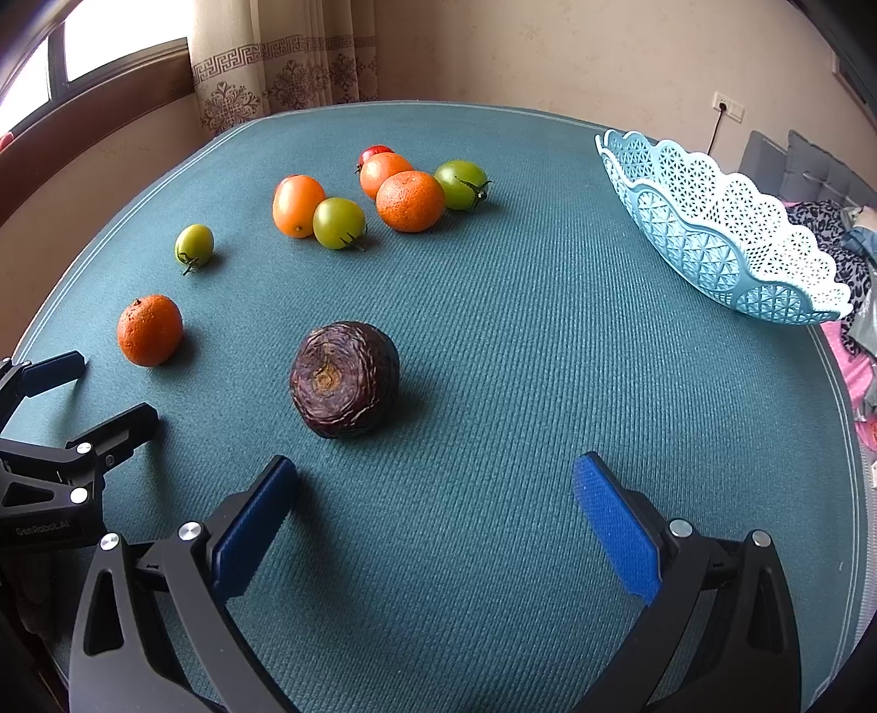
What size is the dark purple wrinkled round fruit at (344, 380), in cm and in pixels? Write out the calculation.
True span ≈ 3.8 cm
Opposite edges: (344, 321), (344, 435)
Apparent span = 435 - 321 = 114 px
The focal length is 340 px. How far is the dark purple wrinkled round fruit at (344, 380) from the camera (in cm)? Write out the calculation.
Depth = focal length × true span / apparent span = 340 × 3.8 / 114 = 11.3 cm
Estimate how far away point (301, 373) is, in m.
0.11
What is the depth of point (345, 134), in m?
0.31
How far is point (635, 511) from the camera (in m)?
0.07
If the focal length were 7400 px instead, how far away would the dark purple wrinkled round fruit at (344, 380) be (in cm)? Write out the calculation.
Depth = focal length × true span / apparent span = 7400 × 3.8 / 114 = 246.7 cm
